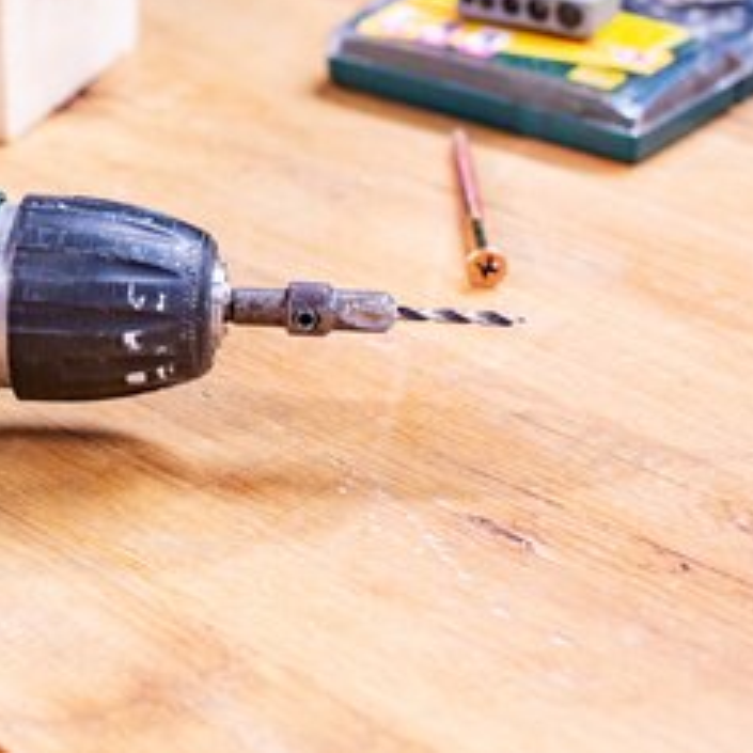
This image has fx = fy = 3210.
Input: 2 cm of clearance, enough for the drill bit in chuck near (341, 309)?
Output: yes
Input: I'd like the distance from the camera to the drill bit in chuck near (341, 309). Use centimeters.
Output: 71.3 cm
